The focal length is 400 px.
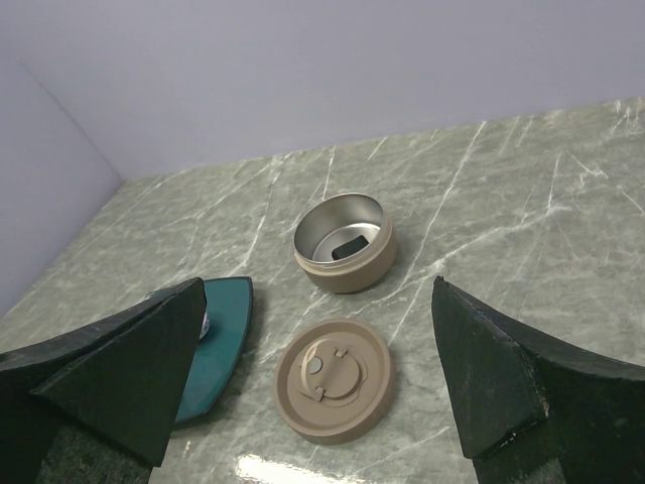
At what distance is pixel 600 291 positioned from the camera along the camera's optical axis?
344 mm

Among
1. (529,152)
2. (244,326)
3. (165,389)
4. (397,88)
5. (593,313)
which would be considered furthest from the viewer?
(397,88)

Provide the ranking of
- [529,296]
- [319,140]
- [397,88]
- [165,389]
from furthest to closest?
[319,140] > [397,88] > [529,296] > [165,389]

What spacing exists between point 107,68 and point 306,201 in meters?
0.468

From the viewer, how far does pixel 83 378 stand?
0.078m

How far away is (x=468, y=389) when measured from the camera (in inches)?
4.28

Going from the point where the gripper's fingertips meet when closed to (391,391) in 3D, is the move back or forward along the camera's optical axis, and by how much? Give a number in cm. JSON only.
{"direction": "forward", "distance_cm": 19.1}

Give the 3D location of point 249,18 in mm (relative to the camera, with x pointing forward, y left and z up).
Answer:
(576, 118, 324)

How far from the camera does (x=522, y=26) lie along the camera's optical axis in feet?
1.584

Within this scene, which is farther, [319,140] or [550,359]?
[319,140]

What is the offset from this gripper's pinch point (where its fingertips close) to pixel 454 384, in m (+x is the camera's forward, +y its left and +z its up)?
(-0.028, -0.044, -0.026)

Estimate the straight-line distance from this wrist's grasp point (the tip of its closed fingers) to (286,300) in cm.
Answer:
32.9

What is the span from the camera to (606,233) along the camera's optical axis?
0.382 meters

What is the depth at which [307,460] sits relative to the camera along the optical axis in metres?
0.333

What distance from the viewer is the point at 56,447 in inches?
2.82

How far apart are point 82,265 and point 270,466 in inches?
22.27

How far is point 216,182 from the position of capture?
0.749 meters

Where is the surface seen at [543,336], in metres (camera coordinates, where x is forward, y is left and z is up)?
(0.092, -0.050, -0.023)

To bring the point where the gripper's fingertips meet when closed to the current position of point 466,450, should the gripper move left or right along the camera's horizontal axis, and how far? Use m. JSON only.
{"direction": "right", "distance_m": 0.044}

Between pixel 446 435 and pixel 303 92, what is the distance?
52.8 cm

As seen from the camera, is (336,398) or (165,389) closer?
(165,389)

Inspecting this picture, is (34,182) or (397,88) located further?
(34,182)

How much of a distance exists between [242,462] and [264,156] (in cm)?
53.5

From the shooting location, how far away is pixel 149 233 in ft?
2.310

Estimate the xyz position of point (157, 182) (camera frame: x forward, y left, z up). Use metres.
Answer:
(0.847, 0.370, 0.124)

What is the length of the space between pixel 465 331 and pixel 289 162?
61.8cm

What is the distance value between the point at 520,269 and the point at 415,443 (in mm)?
193
